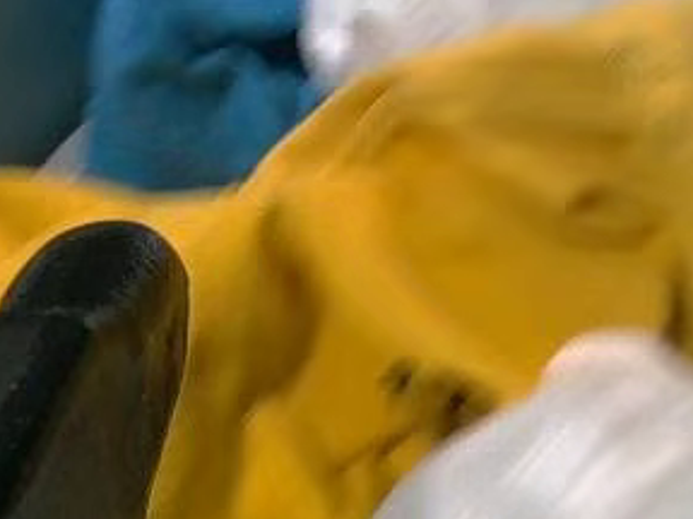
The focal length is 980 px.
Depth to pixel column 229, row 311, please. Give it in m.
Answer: Approx. 0.183 metres.
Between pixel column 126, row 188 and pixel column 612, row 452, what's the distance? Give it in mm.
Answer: Approx. 161 millimetres.
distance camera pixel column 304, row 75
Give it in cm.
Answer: Approx. 26.4 centimetres.
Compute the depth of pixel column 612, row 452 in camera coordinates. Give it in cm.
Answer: Approx. 12.3 centimetres.
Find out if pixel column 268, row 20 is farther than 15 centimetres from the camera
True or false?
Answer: True.
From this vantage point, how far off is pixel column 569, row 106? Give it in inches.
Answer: Approx. 6.8 inches.
